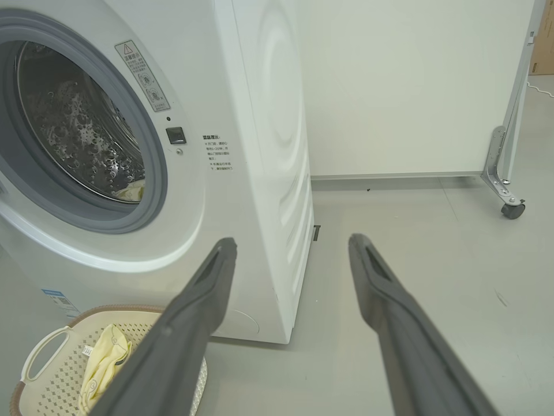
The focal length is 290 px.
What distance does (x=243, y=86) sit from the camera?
33.4 cm

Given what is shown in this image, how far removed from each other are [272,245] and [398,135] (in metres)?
0.667

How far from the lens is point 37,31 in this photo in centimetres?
33.8

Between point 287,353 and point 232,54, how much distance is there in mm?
557

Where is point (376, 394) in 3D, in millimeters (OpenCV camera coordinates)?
(180, 338, 505)

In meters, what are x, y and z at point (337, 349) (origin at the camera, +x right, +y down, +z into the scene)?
(0.125, 0.294, 0.588)

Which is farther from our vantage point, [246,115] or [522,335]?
[522,335]

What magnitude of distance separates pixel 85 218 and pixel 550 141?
5.487ft

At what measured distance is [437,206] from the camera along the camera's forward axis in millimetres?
917

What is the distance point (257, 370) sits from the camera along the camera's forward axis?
22.89 inches

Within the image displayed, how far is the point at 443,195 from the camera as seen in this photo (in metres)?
0.966

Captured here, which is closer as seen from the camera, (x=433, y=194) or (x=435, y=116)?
(x=435, y=116)

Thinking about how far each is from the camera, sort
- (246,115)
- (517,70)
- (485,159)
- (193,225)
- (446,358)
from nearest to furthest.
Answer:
(446,358)
(246,115)
(193,225)
(517,70)
(485,159)

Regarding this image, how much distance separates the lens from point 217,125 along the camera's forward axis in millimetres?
335

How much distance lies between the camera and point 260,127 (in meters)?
0.390

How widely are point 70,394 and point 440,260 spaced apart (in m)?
0.877

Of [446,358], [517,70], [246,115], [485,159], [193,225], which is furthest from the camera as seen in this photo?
[485,159]

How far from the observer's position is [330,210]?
99.7 centimetres

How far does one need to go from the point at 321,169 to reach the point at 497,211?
576 mm

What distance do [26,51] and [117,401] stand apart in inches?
24.28

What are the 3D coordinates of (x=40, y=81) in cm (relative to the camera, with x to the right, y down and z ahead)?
(-43.0, -23.1, 52.6)

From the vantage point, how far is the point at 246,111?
13.65 inches

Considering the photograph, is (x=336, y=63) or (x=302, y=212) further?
(x=336, y=63)
